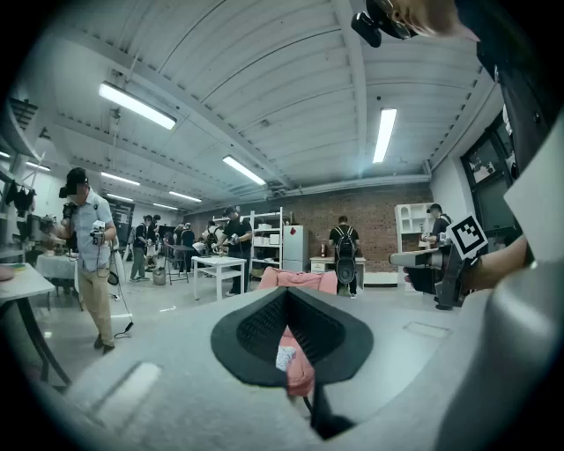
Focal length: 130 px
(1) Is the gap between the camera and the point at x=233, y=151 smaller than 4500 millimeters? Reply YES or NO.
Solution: YES
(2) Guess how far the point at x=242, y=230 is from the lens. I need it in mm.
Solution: 2393 millimeters
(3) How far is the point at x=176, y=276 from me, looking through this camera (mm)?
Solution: 2820 millimeters
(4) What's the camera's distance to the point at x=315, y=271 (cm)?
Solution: 285.4 centimeters
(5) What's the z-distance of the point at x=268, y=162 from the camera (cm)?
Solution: 276.9 centimeters
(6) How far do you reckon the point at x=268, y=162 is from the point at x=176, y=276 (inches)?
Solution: 147.1 inches
